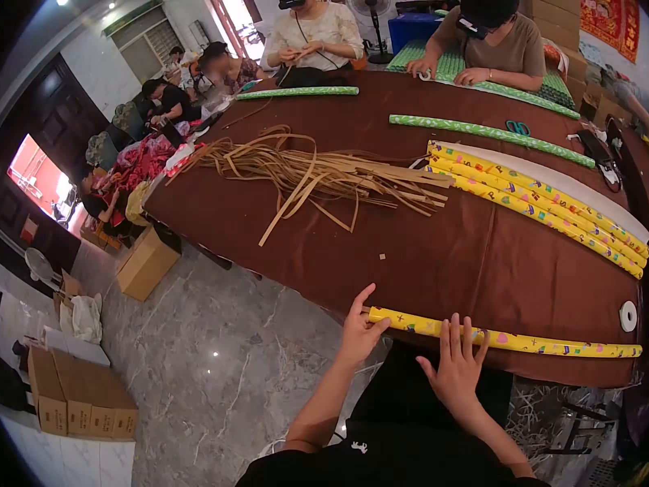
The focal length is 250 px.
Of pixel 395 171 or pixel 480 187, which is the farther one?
pixel 395 171

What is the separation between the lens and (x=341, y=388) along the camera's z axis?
370 mm

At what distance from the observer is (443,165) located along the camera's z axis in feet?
1.690

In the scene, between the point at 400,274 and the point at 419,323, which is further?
the point at 400,274

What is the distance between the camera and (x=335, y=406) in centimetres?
36.9

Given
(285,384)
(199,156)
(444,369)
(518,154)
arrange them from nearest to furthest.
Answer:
(444,369), (518,154), (199,156), (285,384)

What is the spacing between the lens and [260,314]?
4.456ft

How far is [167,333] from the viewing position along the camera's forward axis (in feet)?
4.897

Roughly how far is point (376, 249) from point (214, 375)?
1339 millimetres

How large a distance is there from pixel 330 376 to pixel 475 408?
25.4cm

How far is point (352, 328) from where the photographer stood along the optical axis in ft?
1.286

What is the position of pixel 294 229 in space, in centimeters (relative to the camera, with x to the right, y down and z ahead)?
(-7.0, -3.4, 58.7)

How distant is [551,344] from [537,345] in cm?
3.5

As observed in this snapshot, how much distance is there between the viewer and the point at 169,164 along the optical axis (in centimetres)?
92.7

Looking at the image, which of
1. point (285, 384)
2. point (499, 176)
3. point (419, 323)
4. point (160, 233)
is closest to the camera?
point (419, 323)

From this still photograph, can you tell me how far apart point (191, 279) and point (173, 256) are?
25.1 centimetres

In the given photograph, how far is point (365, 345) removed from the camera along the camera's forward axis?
37.9 centimetres

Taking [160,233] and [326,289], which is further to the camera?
[160,233]

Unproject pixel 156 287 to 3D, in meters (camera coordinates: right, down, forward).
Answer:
(-1.437, 0.366, 1.755)

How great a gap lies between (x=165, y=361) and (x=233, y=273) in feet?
2.960

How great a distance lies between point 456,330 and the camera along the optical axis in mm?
350

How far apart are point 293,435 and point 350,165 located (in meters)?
0.619

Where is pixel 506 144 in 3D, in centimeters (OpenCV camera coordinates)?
(53.0, -29.5, 54.4)
